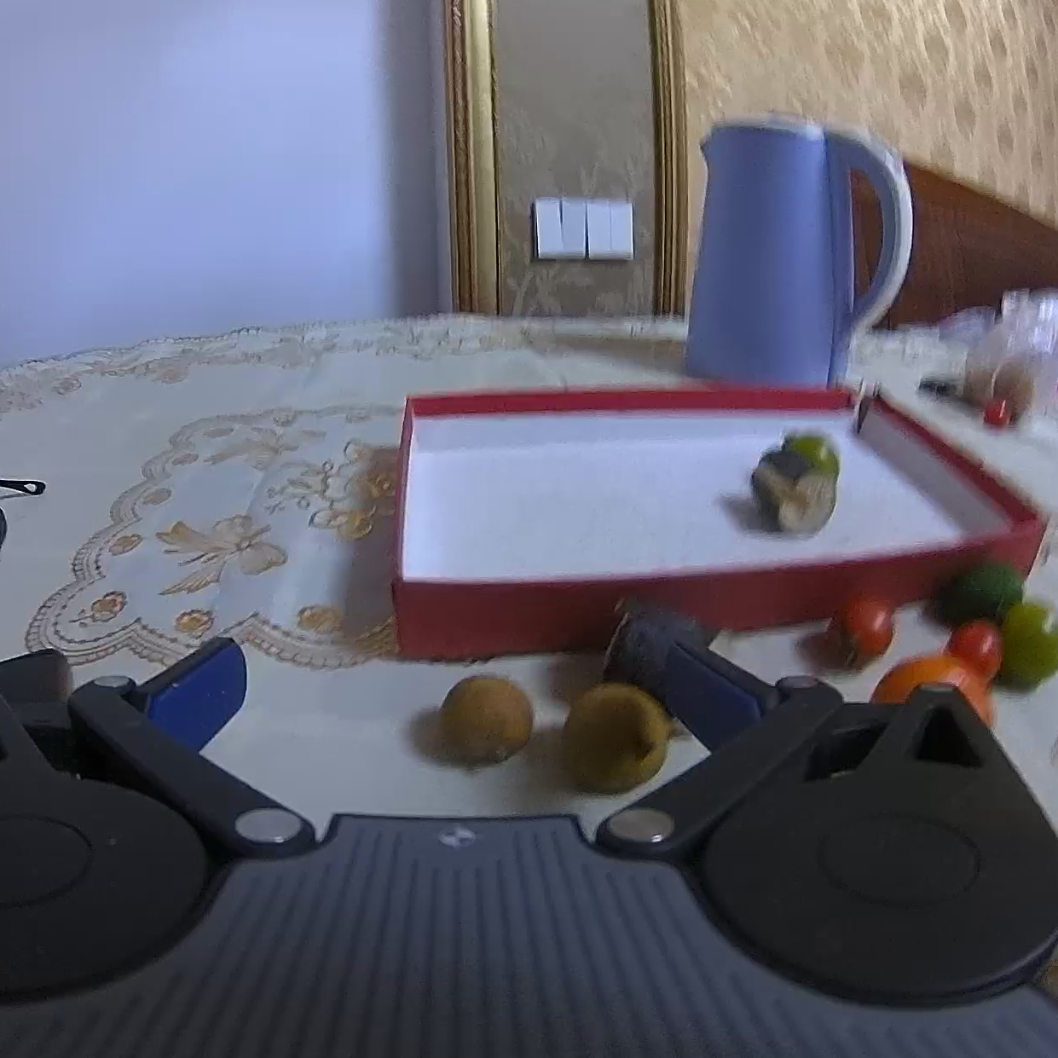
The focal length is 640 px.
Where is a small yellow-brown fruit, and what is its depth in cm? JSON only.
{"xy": [485, 714], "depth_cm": 16.8}
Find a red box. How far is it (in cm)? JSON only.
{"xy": [542, 509], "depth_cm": 30.7}
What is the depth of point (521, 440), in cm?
37.2
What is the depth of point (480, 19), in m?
0.755
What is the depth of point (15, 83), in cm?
68.6
